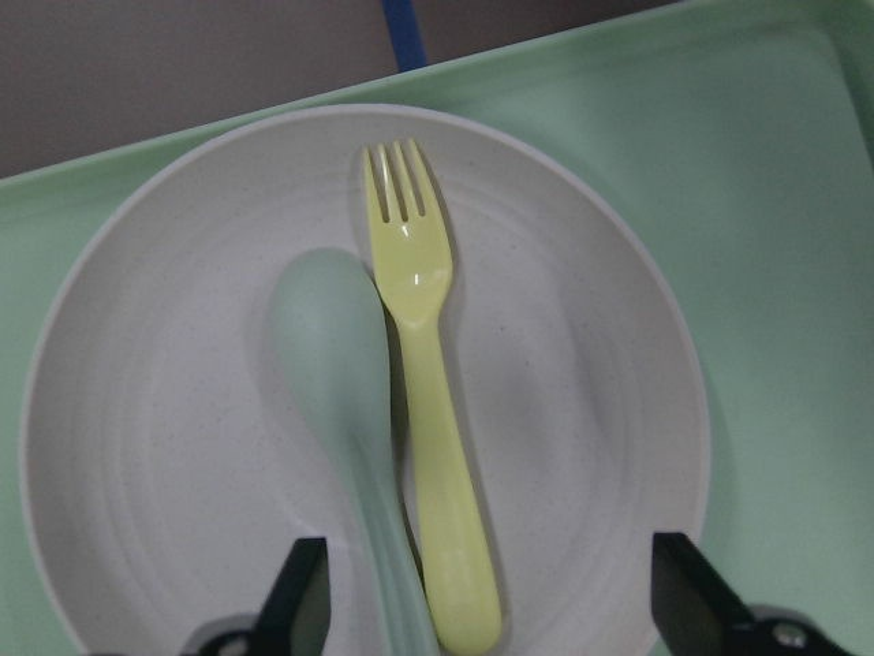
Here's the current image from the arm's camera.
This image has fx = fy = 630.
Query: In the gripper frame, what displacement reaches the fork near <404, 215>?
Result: Left by 2.4 centimetres, up by 9.0 centimetres, forward by 5.9 centimetres
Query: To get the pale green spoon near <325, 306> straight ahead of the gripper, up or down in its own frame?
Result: Up
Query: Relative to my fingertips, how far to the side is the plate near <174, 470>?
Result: Left by 10.1 centimetres
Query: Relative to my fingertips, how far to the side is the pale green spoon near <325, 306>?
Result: Left by 5.1 centimetres
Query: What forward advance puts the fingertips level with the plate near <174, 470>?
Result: Around 5.0 centimetres
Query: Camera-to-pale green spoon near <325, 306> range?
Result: Around 21.3 centimetres
